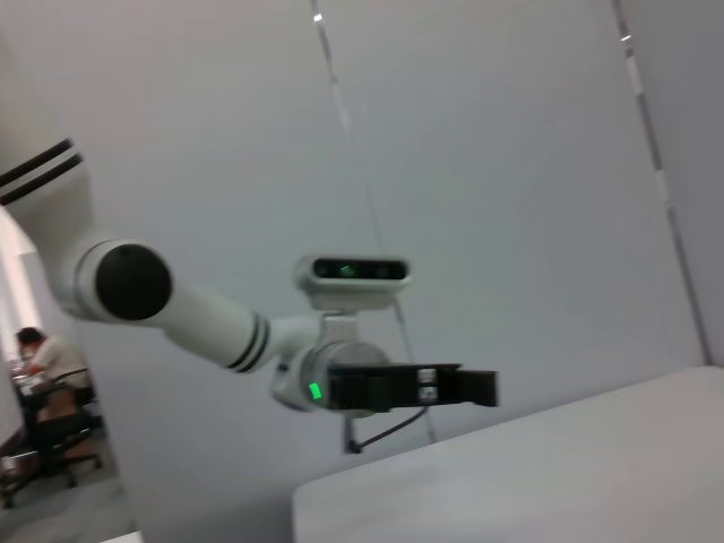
- Find the real distance, not the image one, between pixel column 681, row 136 and pixel column 327, row 236. (in centimetres) Roughly is fine.
= 49
- Find the real distance, not the image one, between pixel column 614, row 103 and pixel column 645, row 336. (in centimetres) Roughly is fine.
= 33
- Find the real distance, not the image one, between pixel column 663, row 258 and pixel column 705, row 307. (in centimetres) Roughly is fine.
= 9
- What's the depth of pixel column 705, row 307 in this frame? (in centimetres) Roughly is fine.
= 96
- So how far away from us is pixel column 681, row 136 in this picture? (in centimetres) Roughly is fine.
= 91
- is pixel column 645, row 336 closer than 60 centimeters to the camera
= No
